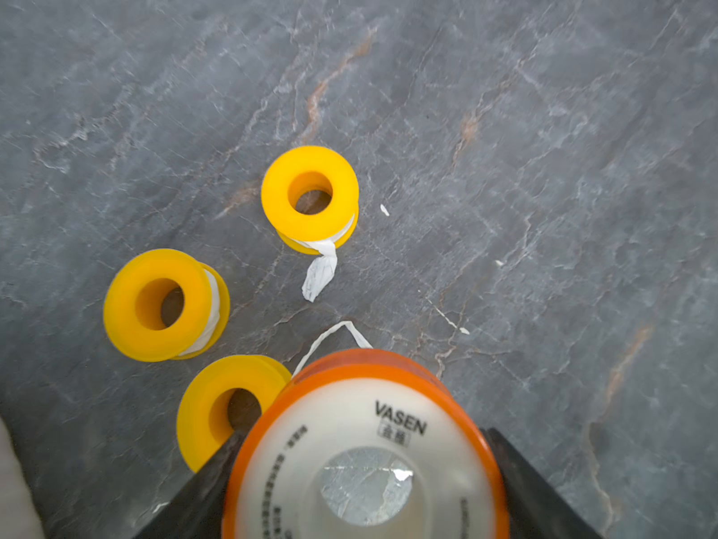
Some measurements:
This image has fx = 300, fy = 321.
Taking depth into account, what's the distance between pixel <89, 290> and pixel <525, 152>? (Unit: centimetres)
Approximately 30.4 cm.
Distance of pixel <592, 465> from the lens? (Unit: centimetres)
Approximately 17.3 cm.
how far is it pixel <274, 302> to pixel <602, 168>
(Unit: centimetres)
Approximately 24.3 cm.
